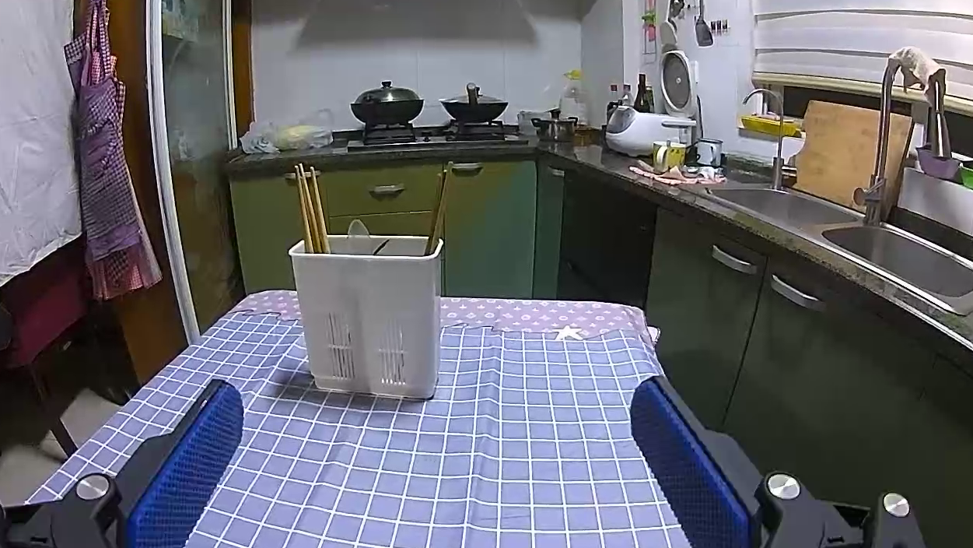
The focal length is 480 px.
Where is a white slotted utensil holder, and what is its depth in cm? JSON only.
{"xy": [369, 313], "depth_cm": 45.2}
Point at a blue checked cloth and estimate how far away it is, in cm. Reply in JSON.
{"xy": [435, 518], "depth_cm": 32.8}
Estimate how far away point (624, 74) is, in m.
1.954
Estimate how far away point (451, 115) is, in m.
2.121
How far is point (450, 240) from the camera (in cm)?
201.4
